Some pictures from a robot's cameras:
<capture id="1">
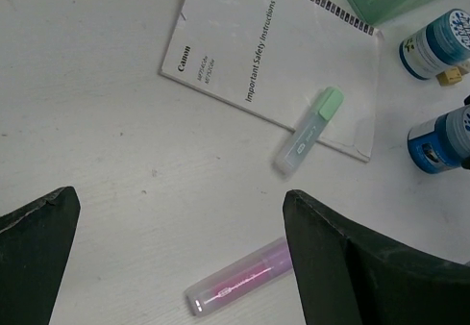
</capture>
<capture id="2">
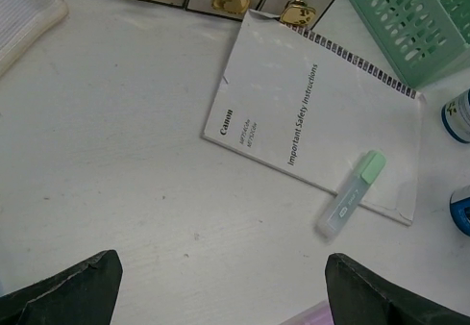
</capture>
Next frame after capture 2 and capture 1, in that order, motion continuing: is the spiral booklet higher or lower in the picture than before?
higher
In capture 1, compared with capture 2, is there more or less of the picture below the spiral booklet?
more
